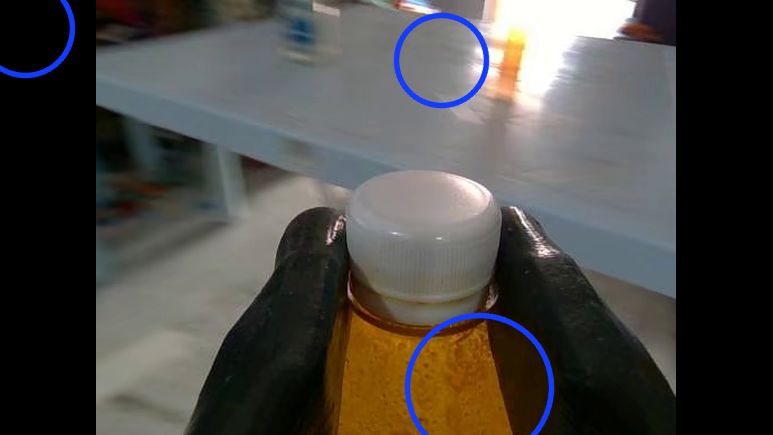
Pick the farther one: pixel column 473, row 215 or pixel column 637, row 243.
pixel column 637, row 243
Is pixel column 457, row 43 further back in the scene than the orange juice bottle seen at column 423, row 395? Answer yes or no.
Yes.
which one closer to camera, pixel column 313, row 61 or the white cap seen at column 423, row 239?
white cap seen at column 423, row 239
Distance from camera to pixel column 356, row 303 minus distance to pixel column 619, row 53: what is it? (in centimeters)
-79.3
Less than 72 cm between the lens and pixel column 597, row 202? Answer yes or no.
Yes.
